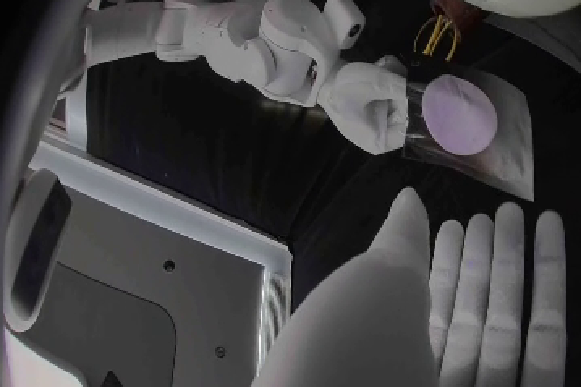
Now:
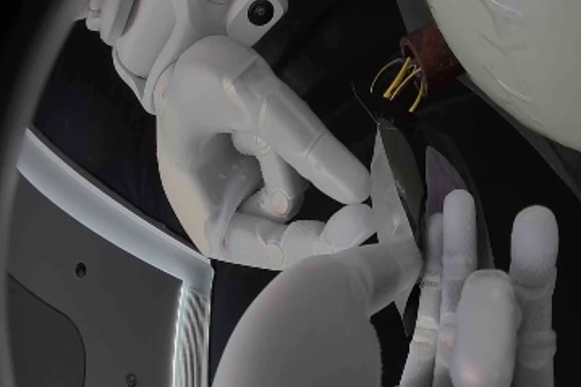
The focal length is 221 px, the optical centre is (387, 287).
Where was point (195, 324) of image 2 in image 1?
[277, 302]
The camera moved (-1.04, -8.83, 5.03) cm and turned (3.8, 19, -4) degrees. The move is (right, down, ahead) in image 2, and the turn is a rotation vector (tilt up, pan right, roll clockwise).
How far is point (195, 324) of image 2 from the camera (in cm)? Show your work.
Match in image 1: (277, 302)
Lens distortion: too large to triangulate
Depth by eye ≈ 107.6 cm
